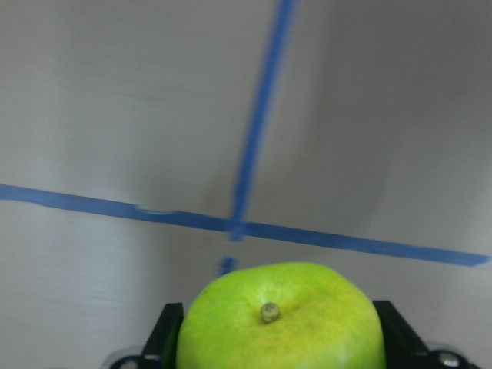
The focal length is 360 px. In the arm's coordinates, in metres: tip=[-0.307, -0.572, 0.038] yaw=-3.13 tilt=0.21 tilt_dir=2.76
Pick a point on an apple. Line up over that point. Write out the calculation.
Apple: at (280, 326)
Spot straight below the gripper: (252, 267)
Gap right in the picture ≈ -0.007 m (as if seen from straight overhead; perspective puts the point's pixel right of the landing spot)
Gap up in the picture ≈ 0.015 m (as if seen from straight overhead; perspective puts the point's pixel below the landing spot)
Picture right, in the arm's axes = (cos(yaw), sin(yaw)) = (cos(-3.13), sin(-3.13)) = (-1.000, -0.012)
Picture up, in the arm's axes = (-sin(yaw), cos(yaw)) = (0.012, -1.000)
Move = gap right · picture right + gap up · picture up = -0.007 · (-1.000, -0.012) + 0.015 · (0.012, -1.000) = (0.007, -0.015) m
Target = tip + move = (-0.307, -0.572) + (0.007, -0.015) = (-0.300, -0.587) m
Distance to move = √(0.007² + (-0.015)²) = 0.017 m
Lined up before moving (within 0.02 m)? 0.017 < 0.02, so yes
